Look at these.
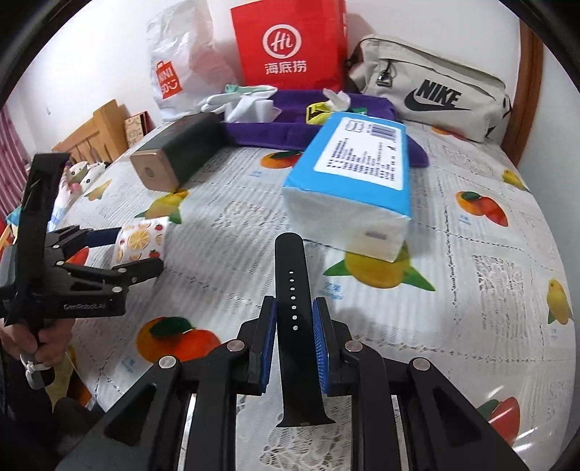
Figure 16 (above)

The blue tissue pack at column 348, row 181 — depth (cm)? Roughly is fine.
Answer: The depth is 14 centimetres.
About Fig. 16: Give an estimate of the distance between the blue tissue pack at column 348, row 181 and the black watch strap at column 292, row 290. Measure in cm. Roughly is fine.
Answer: Just about 8 centimetres.
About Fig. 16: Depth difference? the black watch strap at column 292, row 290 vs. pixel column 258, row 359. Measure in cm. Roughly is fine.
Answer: The black watch strap at column 292, row 290 sits 6 centimetres further back.
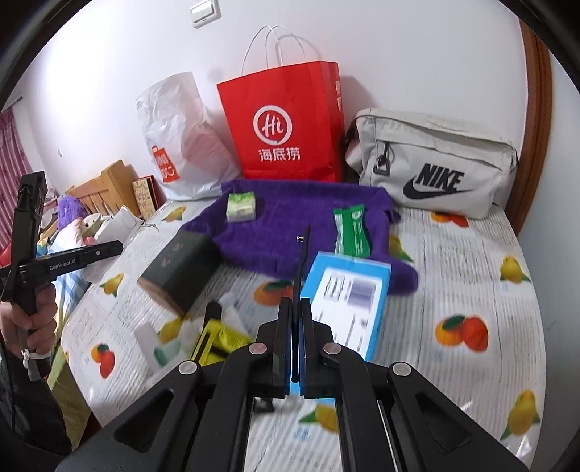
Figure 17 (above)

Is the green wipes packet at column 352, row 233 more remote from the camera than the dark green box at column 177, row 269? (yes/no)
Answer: Yes.
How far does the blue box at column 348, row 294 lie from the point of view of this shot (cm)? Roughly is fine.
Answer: Roughly 22 centimetres from the viewpoint.
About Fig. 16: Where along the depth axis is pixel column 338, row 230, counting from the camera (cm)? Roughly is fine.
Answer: About 16 centimetres from the camera.
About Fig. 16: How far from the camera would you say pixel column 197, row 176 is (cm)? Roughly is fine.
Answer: The camera is 27 centimetres from pixel column 197, row 176.
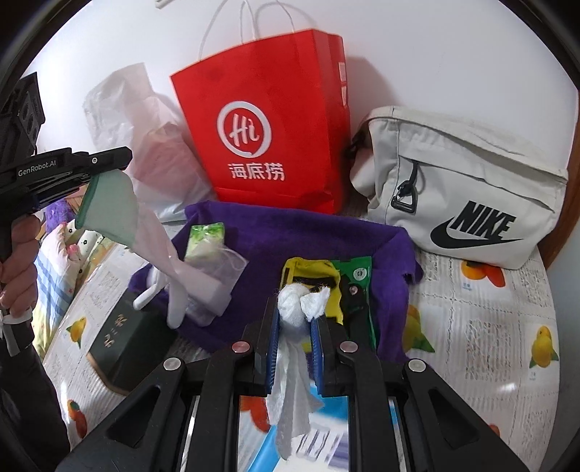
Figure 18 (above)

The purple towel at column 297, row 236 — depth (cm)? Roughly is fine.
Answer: 33 centimetres, roughly.
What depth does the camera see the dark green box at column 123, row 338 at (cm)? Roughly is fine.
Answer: Roughly 18 centimetres from the viewpoint.
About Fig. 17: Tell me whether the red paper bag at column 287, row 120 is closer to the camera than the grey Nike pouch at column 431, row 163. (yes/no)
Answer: No.
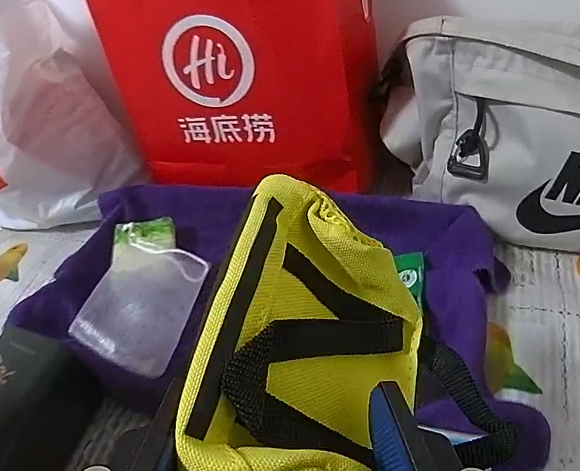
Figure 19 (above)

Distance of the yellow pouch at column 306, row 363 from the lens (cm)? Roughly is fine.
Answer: 13 centimetres or so.
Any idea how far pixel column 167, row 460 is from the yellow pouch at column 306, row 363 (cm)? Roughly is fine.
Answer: They're about 6 centimetres apart.
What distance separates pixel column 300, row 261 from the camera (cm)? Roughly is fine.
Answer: 14 centimetres.
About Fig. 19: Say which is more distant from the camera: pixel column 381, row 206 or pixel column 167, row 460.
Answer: I'd go with pixel column 381, row 206.
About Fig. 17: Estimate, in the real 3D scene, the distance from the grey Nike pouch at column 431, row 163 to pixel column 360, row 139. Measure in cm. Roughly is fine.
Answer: ~14 centimetres
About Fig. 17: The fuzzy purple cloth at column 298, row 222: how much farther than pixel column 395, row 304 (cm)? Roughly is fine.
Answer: Looks like 14 centimetres.
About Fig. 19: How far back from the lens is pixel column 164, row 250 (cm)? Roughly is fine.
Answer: Roughly 37 centimetres.
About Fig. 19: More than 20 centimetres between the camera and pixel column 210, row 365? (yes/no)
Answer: No.
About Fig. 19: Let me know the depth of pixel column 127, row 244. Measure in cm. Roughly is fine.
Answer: It's 39 centimetres away.
